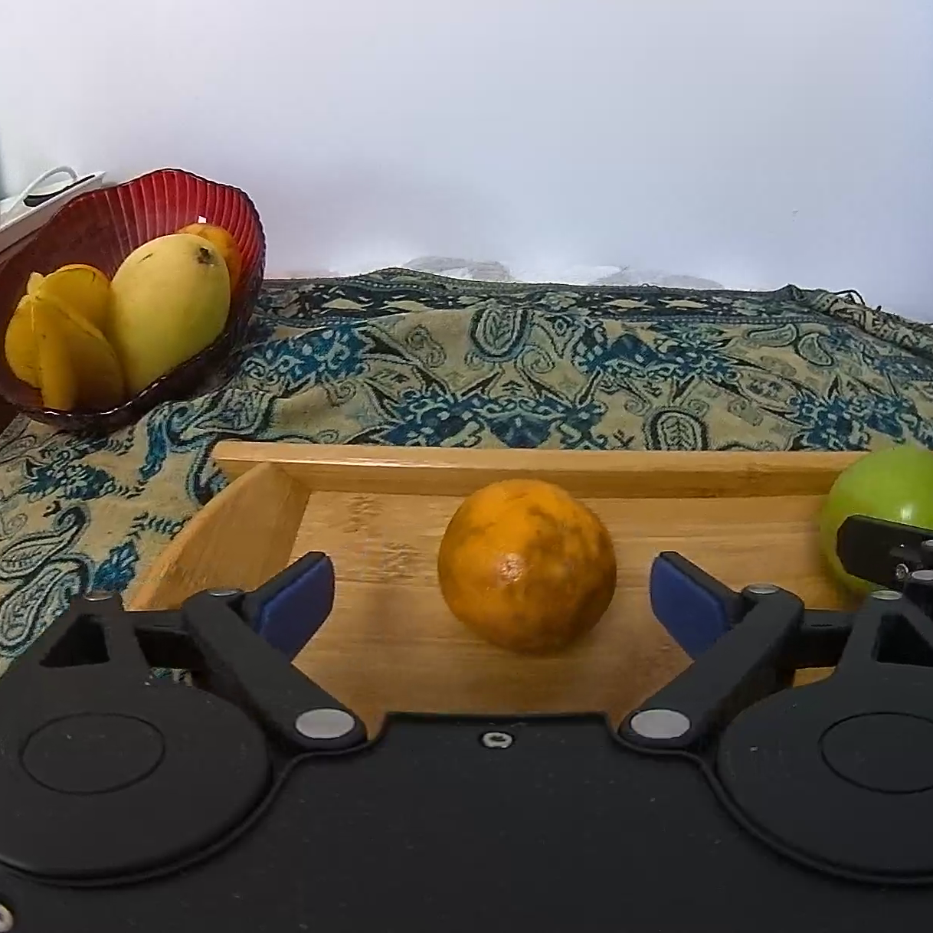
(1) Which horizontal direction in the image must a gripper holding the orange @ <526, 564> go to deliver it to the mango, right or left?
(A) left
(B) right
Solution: (A) left
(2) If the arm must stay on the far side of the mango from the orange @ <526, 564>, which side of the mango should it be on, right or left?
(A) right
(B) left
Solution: (B) left
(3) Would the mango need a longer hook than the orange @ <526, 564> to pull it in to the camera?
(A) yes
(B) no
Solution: (A) yes
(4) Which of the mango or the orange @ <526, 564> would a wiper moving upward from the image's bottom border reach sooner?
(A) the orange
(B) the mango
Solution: (A) the orange
